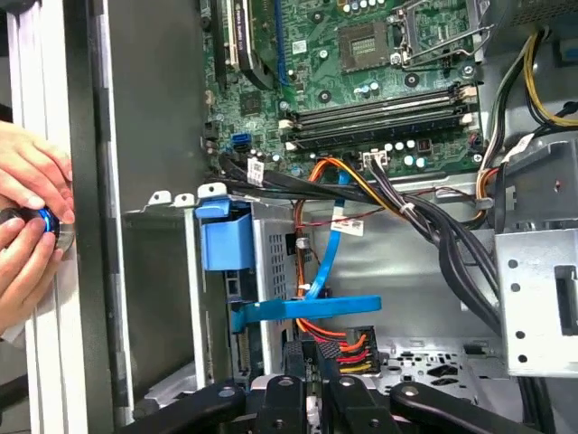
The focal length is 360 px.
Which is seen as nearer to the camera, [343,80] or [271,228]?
[271,228]

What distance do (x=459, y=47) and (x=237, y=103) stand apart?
198 mm

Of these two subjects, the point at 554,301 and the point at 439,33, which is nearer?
the point at 554,301

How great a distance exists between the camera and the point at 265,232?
0.698 ft

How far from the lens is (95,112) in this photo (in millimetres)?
206

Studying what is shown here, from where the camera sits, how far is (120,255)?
205 millimetres

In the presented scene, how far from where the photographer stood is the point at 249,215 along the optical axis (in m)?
0.206

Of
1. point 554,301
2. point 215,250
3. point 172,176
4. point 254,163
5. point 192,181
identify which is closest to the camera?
point 554,301

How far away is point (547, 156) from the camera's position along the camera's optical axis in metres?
0.169

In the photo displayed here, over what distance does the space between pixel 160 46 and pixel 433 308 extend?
1.024 feet

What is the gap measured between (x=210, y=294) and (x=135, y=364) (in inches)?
2.56

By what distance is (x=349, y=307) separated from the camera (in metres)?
0.170

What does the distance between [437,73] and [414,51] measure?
0.088ft

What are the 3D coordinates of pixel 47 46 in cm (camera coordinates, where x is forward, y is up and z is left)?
(44.8, 22.1, 30.3)

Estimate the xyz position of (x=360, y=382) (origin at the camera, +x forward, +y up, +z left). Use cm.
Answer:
(11.2, -5.1, -2.3)

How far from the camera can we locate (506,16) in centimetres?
24.1

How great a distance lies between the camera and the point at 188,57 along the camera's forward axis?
331 millimetres
